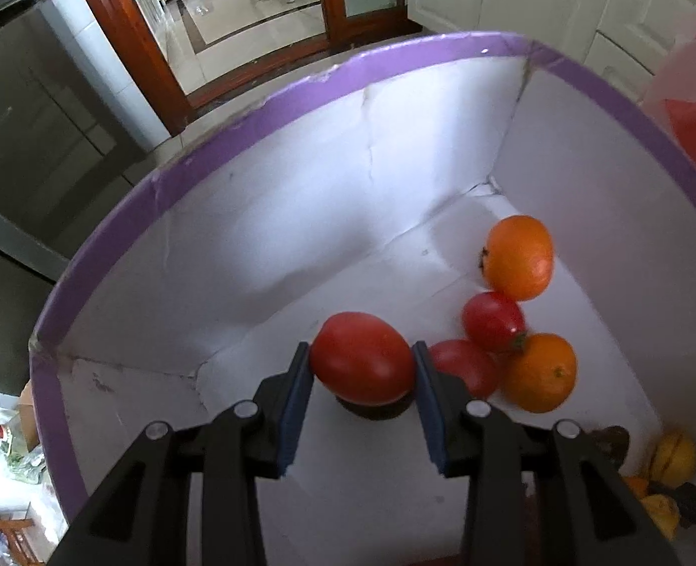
Is pixel (x=219, y=359) nearer the camera than pixel (x=272, y=37), or is it the reverse? Reply in plain English.
In this photo, of pixel (x=219, y=359) and pixel (x=272, y=37), the one closer to the camera is pixel (x=219, y=359).
how far pixel (x=381, y=72) from pixel (x=272, y=37)
I need it in centimeters. A rough figure will do. Reply in plain English.
Measured point to point, pixel (x=381, y=72) and pixel (x=272, y=37) are 157 centimeters apart.
whether pixel (x=262, y=269) is farther from the viewer than pixel (x=432, y=389)
yes
